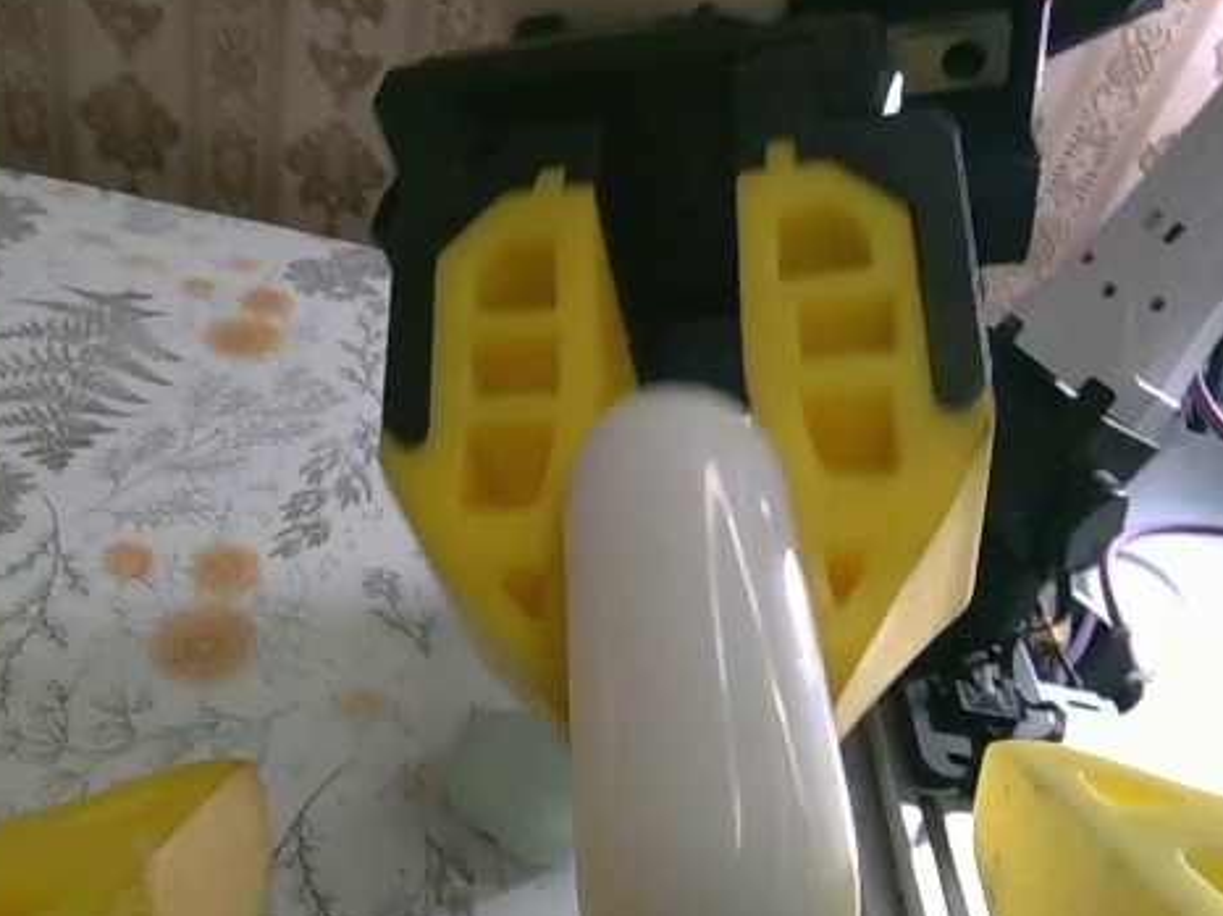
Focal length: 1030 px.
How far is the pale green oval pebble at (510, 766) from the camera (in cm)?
35.6
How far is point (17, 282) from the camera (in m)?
0.557
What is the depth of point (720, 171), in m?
0.143
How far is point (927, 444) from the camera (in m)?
0.104
